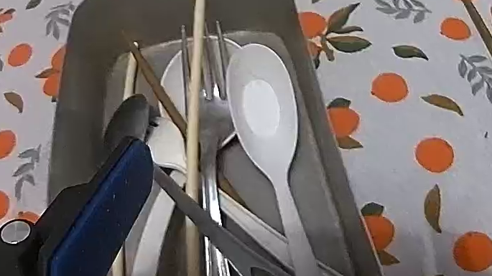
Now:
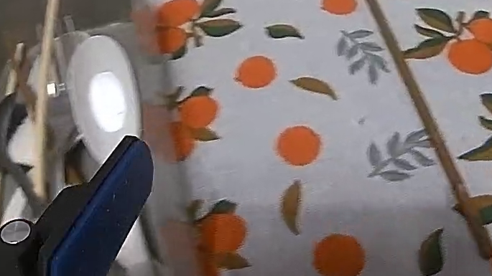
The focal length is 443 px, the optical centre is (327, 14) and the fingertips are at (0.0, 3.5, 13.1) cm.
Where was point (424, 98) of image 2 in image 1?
out of view
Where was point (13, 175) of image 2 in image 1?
[156, 178]
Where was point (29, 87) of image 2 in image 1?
[165, 89]
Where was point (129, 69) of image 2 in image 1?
[292, 79]
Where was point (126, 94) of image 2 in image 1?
[284, 102]
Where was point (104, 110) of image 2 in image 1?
[257, 117]
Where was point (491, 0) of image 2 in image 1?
out of view
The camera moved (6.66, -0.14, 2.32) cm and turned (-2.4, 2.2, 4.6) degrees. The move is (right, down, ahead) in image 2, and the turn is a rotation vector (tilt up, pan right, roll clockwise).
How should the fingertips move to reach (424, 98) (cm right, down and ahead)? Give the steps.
Match in image 1: out of view, so can't triangulate
Estimated depth ≈ 21.7 cm
Right of the camera ≈ 4.9 cm
Down from the camera ≈ 4.2 cm
Offset = (right, down, depth) - fingertips = (4.9, 4.2, 21.7) - (0.0, 3.5, 13.1) = (4.9, 0.7, 8.6) cm
Between the fingers? no
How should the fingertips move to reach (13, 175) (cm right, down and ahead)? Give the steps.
Match in image 1: (156, 178)
Lens distortion: too large to triangulate
Estimated depth ≈ 15.7 cm
Right of the camera ≈ -14.6 cm
Down from the camera ≈ 7.5 cm
Offset = (right, down, depth) - fingertips = (-14.6, 7.5, 15.7) - (0.0, 3.5, 13.1) = (-14.6, 4.0, 2.6) cm
Between the fingers? no
